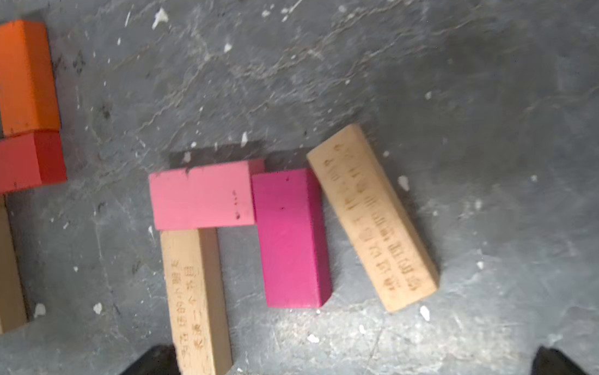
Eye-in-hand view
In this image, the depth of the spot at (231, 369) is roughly 21.8 centimeters.
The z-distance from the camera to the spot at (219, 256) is 21.0 centimeters.
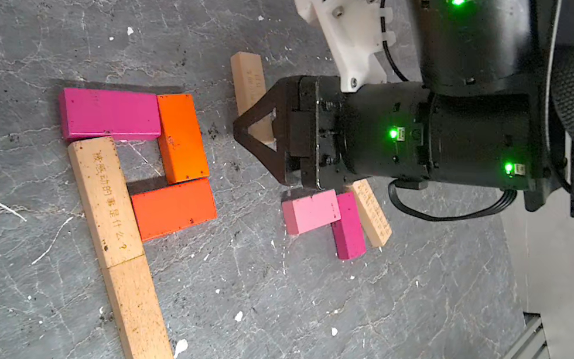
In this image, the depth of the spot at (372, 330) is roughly 41.3 centimeters.
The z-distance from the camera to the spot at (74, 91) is 23.6 centimeters.
